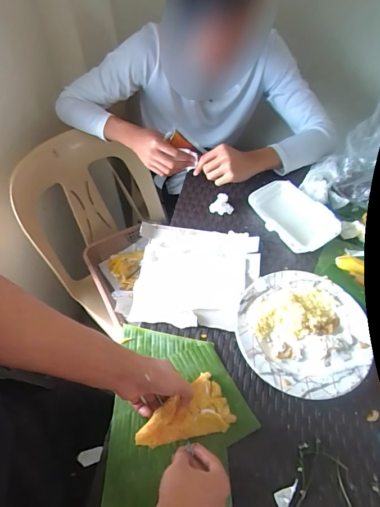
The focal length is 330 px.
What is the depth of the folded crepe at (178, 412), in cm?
47.4
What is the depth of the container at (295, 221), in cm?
70.2
